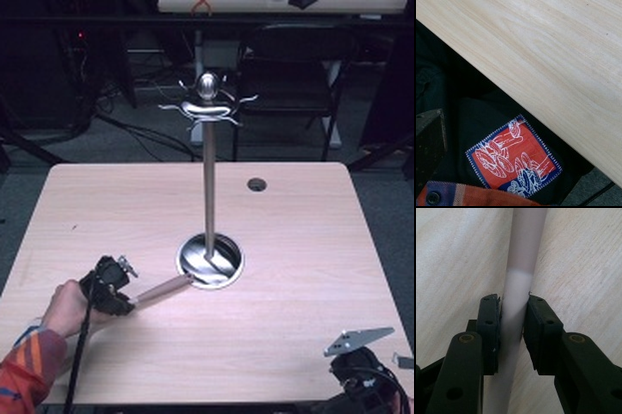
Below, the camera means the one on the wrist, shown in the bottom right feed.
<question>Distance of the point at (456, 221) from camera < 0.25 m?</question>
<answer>Yep</answer>
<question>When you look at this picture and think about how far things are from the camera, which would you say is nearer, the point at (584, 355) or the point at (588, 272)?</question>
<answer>The point at (584, 355)</answer>
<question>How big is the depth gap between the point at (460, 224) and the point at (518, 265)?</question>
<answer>0.025 m</answer>
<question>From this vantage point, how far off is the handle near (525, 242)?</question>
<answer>0.084 m</answer>
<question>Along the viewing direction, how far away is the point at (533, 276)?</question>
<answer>0.119 m</answer>
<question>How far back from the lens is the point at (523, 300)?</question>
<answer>0.093 m</answer>
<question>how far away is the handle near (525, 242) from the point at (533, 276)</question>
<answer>0.037 m</answer>
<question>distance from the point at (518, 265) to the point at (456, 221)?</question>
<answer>0.057 m</answer>
